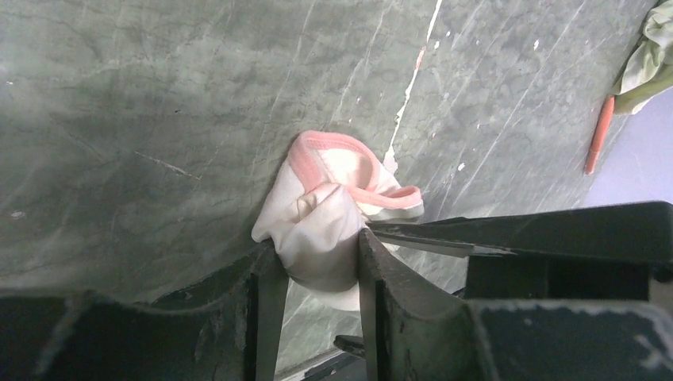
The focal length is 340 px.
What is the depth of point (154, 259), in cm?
11.7
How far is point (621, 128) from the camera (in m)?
0.549
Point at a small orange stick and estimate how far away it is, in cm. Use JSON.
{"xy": [609, 106], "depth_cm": 40.1}
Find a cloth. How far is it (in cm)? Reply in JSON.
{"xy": [335, 192], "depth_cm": 13.8}
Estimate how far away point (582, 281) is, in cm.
14.8
